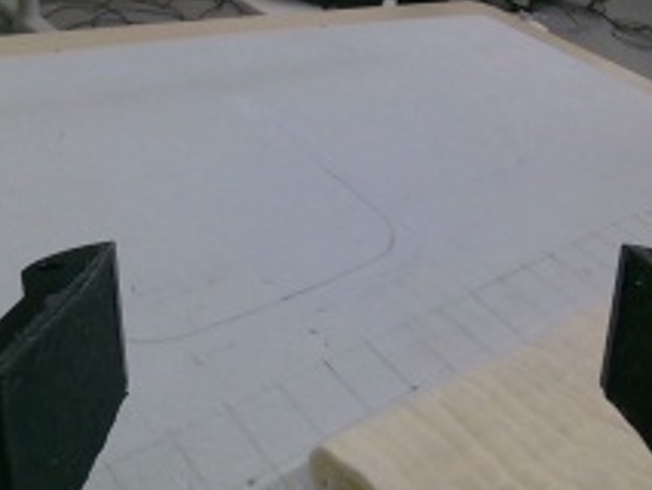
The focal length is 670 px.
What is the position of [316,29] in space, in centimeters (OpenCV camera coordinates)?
(-0.7, -16.0, 49.4)

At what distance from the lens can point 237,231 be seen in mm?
276

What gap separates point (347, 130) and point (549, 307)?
0.152 m

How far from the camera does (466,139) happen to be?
1.293ft

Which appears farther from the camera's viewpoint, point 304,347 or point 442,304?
point 442,304

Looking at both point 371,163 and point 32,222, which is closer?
point 32,222

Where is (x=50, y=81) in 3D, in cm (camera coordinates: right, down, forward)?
(-14.7, -8.8, 34.9)

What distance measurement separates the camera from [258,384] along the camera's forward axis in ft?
0.699

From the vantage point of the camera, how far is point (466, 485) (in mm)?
169

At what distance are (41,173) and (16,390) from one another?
0.781 ft

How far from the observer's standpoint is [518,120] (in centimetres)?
43.2

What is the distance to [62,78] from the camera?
0.354m

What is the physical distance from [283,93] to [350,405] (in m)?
0.229

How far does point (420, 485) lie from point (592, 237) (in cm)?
21.0

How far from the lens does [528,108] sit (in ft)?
1.482

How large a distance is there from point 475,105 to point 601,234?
0.451ft

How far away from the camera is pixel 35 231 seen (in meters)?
0.250

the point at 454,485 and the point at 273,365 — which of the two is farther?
the point at 273,365

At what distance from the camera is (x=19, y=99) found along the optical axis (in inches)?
12.89

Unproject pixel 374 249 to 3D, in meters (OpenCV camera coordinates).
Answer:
(0.021, 0.002, 0.286)

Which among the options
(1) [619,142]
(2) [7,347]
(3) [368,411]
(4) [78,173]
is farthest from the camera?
(1) [619,142]

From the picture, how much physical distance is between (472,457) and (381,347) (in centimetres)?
6.7

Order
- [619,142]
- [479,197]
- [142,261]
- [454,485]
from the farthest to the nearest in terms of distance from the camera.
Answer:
[619,142], [479,197], [142,261], [454,485]
